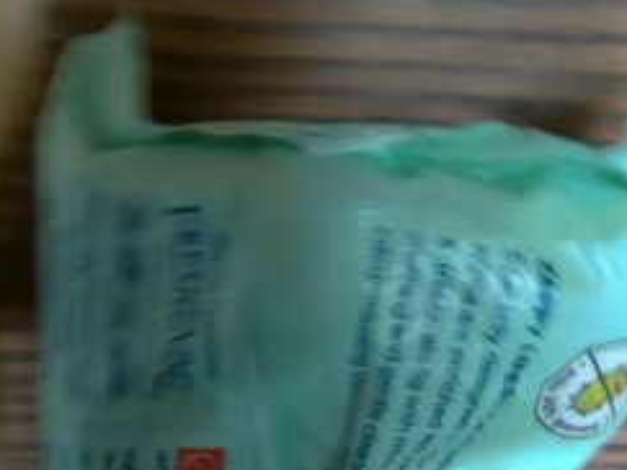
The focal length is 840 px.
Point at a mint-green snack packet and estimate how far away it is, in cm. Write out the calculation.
Position in the image: (370, 311)
Opposite edges: (45, 350), (623, 422)
Apparent size = √((623 − 45)² + (422 − 350)²) = 582 px
True size ≈ 6.2 cm
Depth = focal length × true size ÷ apparent size = 840 × 6.2 ÷ 582 = 8.9 cm
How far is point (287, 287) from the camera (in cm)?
8.3
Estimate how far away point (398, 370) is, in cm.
8.4
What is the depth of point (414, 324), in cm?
8.2
